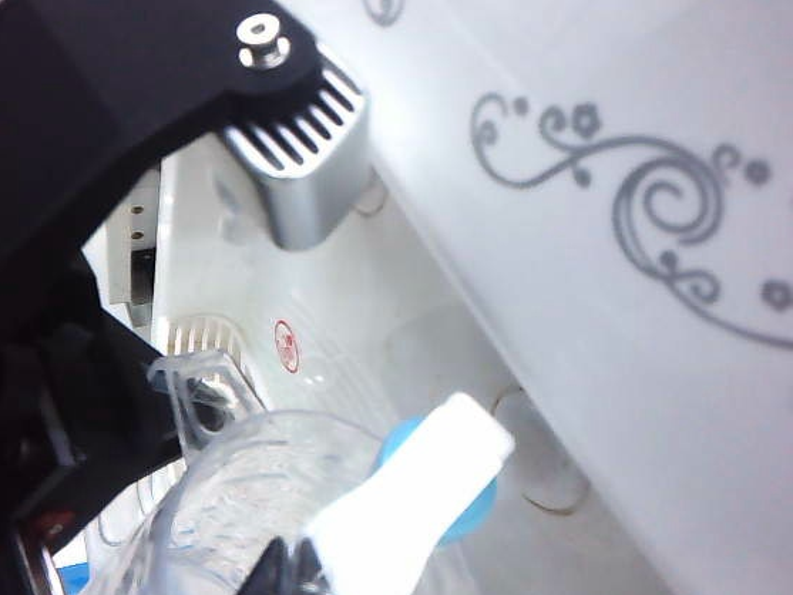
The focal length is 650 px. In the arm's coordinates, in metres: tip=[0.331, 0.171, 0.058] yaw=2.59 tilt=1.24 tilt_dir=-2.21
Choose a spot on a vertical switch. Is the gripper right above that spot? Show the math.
Vertical switch: at (416, 500)
Going straight down, the gripper lands at: (285, 544)
Offset right in the image: about 0.019 m
Offset up in the image: about 0.008 m
Image right, in the arm's axes = (cos(yaw), sin(yaw)) = (cos(2.59), sin(2.59)) = (-0.852, 0.524)
Image up, in the arm's axes = (-sin(yaw), cos(yaw)) = (-0.524, -0.852)
Move = offset right * image right + offset up * image up = 0.019 * (-0.852, 0.524) + 0.008 * (-0.524, -0.852) = (-0.020, 0.003) m
Goal = tip + move = (0.331, 0.171) + (-0.020, 0.003) = (0.311, 0.174) m
Length of the move = sqrt((-0.020)^2 + 0.003^2) = 0.02022 m
Lined up (within 0.02 m)? 0.02022 >= 0.02, so no
